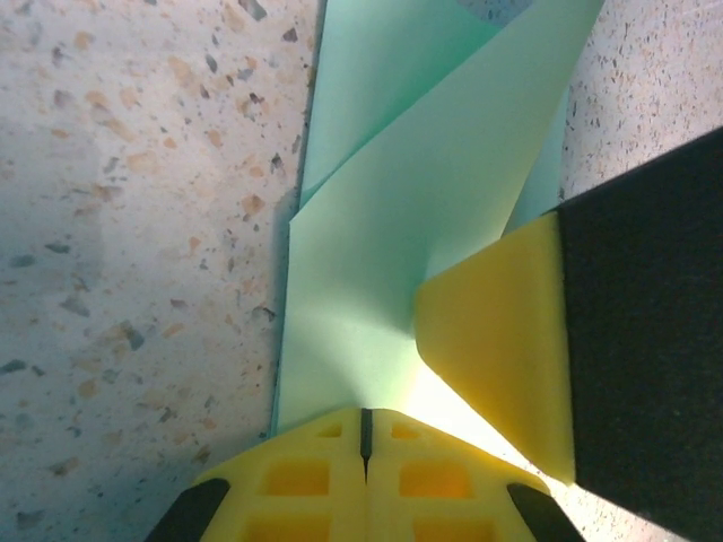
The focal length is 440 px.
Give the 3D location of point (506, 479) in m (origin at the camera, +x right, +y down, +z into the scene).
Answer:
(0.021, 0.030, 0.063)

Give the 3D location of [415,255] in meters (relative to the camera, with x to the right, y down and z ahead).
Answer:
(0.012, -0.003, 0.100)

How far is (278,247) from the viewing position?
0.263ft

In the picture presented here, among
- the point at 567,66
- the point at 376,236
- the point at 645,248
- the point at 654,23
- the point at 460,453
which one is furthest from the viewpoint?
the point at 654,23

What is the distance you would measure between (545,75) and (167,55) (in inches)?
4.12

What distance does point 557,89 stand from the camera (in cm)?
12.9

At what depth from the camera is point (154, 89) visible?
0.064 meters

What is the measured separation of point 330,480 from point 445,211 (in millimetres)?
66

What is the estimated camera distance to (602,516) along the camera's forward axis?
19.9cm

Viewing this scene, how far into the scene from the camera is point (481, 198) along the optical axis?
0.114m

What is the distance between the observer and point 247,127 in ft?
0.243

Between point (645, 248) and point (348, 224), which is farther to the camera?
point (348, 224)

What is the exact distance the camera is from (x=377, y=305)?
0.308 feet

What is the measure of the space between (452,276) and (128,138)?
5.5 cm

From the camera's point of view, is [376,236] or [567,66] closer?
[376,236]

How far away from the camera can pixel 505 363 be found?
6.4 centimetres

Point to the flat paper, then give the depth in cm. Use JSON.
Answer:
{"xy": [362, 226], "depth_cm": 9.0}

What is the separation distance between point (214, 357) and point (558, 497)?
15.5 centimetres
